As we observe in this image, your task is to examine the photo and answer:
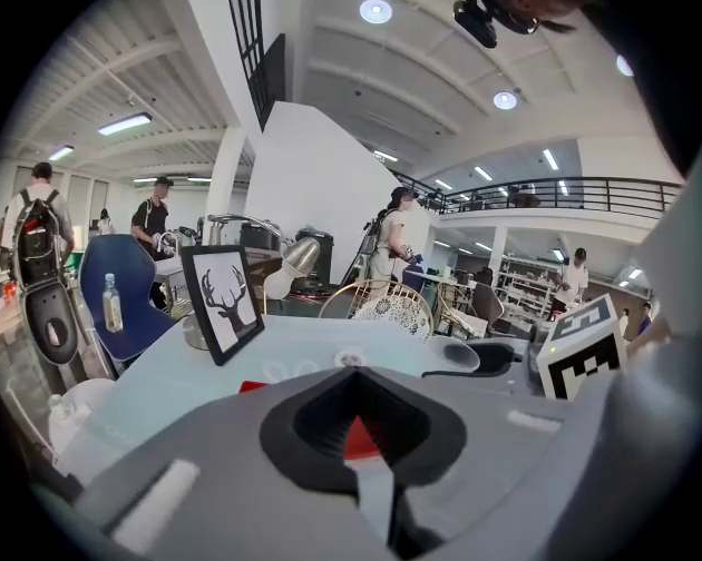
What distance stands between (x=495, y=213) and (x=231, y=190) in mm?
5533

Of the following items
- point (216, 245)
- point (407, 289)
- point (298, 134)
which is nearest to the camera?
point (216, 245)

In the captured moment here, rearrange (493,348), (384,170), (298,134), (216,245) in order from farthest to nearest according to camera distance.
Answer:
(384,170) → (298,134) → (216,245) → (493,348)

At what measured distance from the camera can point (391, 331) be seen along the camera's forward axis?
470 millimetres

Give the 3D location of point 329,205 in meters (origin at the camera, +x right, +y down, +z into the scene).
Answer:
(-0.390, -1.346, 2.846)

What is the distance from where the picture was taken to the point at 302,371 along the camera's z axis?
0.876 ft

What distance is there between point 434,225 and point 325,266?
423.5 centimetres

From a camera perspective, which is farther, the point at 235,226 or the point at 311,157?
the point at 235,226

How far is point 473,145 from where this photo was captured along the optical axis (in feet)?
11.164

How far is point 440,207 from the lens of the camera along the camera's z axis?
499.6cm

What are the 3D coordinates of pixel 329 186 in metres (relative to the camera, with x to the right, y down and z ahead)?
(-0.392, -1.690, 2.777)

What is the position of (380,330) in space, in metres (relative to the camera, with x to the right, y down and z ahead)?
(0.085, 0.143, 0.467)

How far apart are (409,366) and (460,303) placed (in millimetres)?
2252

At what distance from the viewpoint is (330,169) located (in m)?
2.718

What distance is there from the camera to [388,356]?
0.347m

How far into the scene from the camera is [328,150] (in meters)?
2.629

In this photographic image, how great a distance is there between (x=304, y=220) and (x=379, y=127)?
4623 mm

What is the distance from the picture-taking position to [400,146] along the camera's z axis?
4.896 m

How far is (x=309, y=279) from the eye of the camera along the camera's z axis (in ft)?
8.027

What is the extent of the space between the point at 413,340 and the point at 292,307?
188.8 centimetres

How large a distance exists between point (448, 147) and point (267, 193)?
556.2cm

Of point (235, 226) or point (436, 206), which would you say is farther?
point (436, 206)

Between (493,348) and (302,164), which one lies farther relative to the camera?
(302,164)
